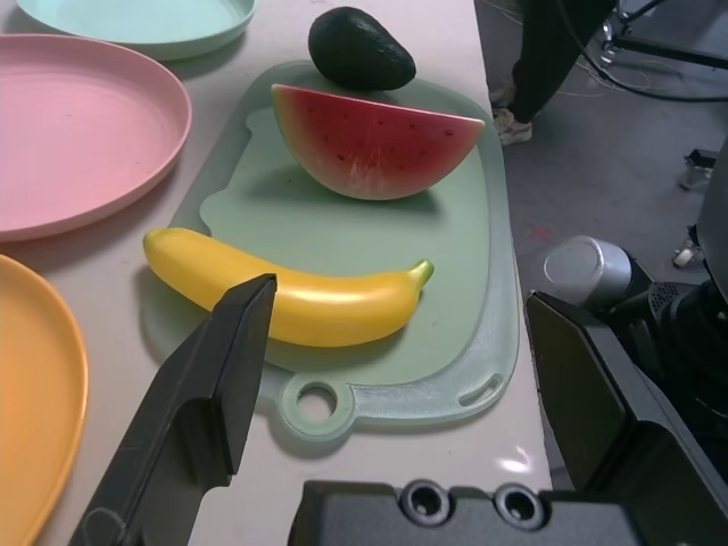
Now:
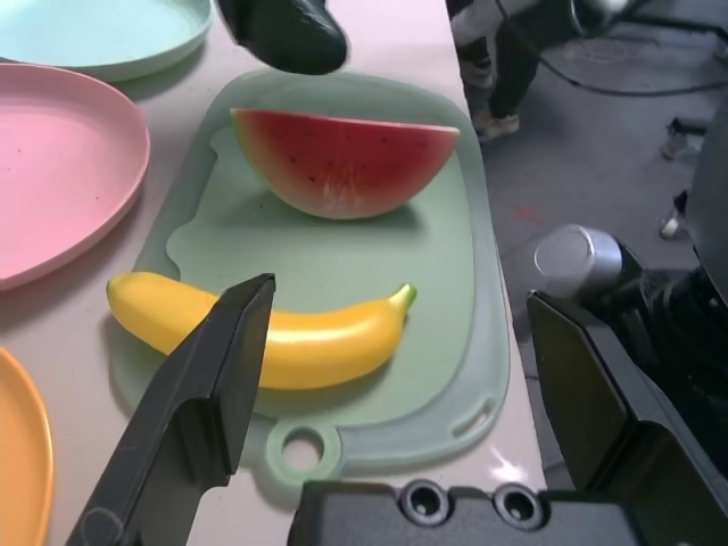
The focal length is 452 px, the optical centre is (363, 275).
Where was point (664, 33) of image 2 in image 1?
[688, 66]
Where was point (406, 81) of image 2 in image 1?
[434, 81]
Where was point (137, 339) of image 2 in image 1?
[167, 291]
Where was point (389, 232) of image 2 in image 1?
[410, 216]
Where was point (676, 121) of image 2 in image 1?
[695, 152]
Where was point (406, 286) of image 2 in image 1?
[425, 262]
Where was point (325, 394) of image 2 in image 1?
[341, 354]
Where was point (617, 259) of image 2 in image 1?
[626, 272]
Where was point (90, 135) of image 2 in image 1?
[134, 107]
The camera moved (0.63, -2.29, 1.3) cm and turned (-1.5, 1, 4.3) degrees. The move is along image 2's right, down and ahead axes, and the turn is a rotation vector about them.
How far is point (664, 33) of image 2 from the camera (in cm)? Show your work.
Match in image 1: (688, 66)
Lens distortion: small
Without the rotation = (688, 66) rotated by (1.5, -1, -4.3) degrees = (663, 30)
Shift in y = 30 - 33 = -3 px, too small to triangulate
Depth: about 246.6 cm
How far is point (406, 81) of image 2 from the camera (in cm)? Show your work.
Match in image 1: (434, 81)
Lens distortion: small
Without the rotation = (434, 81) rotated by (1.5, -1, -4.3) degrees = (411, 63)
Shift in y = 63 - 81 = -18 px
Pixels from centre = 63 - 275 = -212 px
Depth = (focal length * move down - pixels from centre * move ahead) / shift = (452 * (-2.29) - (-212) * 1.3) / (-18) = (-1035.08 - (-275.6)) / (-18) = -759.48 / (-18) = 42.2 cm
